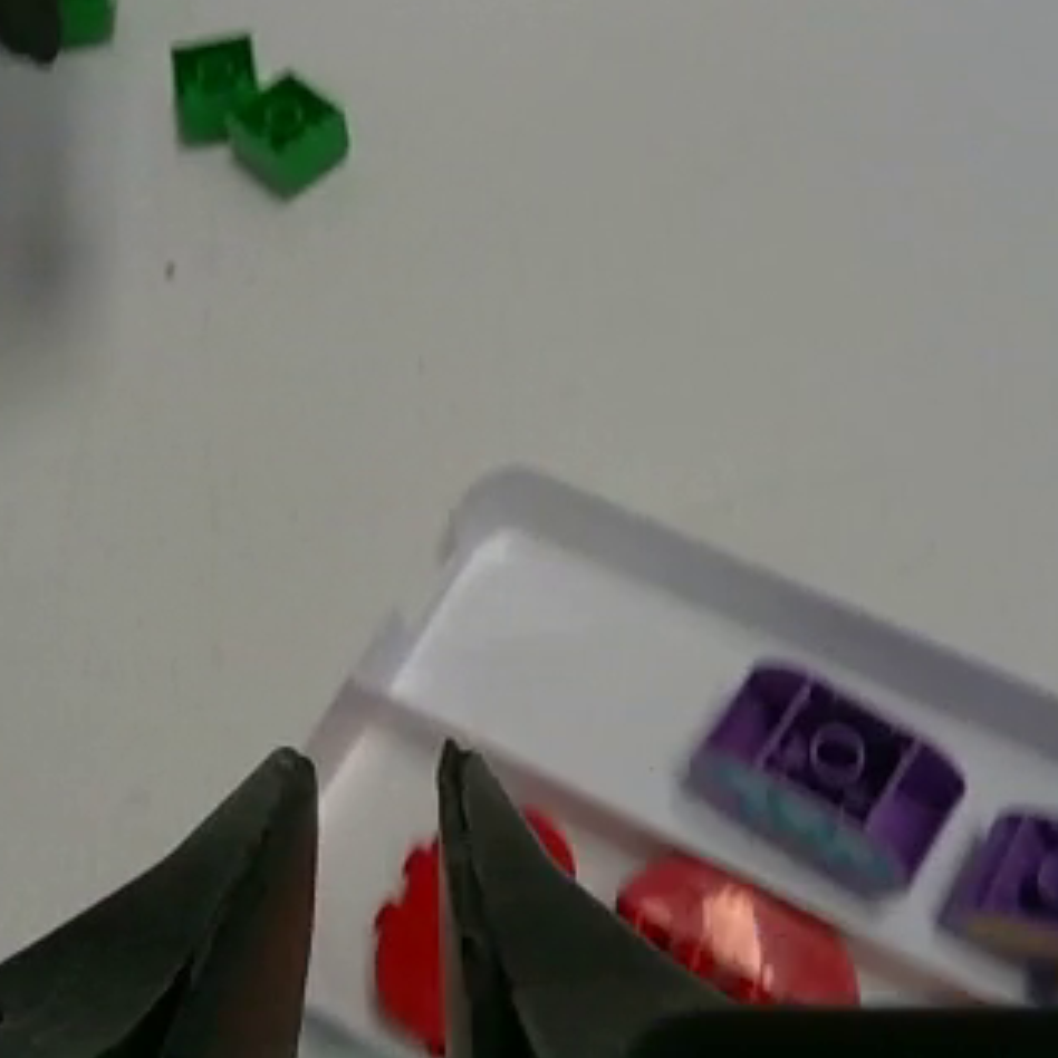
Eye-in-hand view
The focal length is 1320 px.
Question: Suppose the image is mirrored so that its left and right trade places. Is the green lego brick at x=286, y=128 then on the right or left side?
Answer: right

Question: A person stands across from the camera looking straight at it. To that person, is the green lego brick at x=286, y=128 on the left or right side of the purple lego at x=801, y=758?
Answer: right

